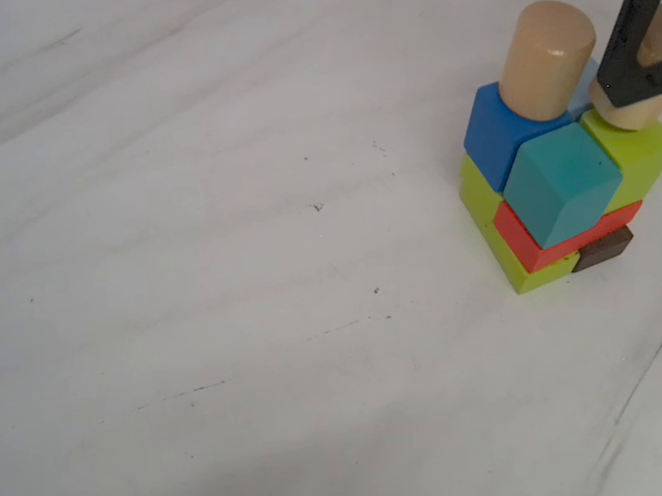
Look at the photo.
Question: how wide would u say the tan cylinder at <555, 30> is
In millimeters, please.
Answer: About 28 mm.

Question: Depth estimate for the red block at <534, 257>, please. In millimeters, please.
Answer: About 232 mm.

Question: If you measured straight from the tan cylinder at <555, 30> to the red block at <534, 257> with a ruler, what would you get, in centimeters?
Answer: About 8.1 cm.

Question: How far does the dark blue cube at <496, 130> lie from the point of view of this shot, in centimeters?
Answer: About 22.3 cm.

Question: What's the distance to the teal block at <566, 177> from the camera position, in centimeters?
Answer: About 20.7 cm.

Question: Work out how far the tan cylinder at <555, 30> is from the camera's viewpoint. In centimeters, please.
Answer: About 19.8 cm.

